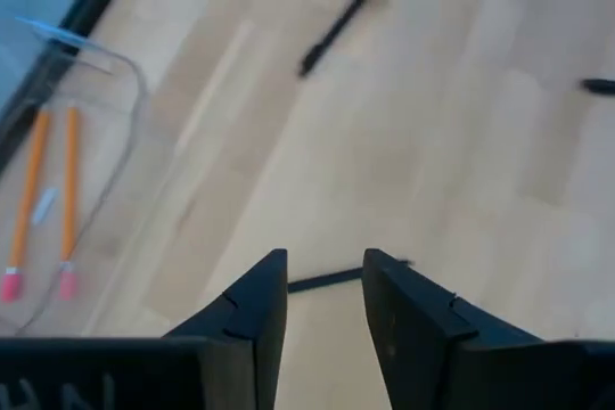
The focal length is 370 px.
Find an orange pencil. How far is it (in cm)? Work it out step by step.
Location: (13, 275)
Edge pixels: (8, 302), (41, 109)
Span in pixels = √((41 − 8)² + (302 − 109)²) = 196 px
Actual span ≈ 19.4 cm
Depth = focal length × actual span ÷ span in pixels = 370 × 19.4 ÷ 196 = 36.6 cm
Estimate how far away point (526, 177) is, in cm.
36.3
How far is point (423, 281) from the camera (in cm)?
8.1
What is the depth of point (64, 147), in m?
0.375
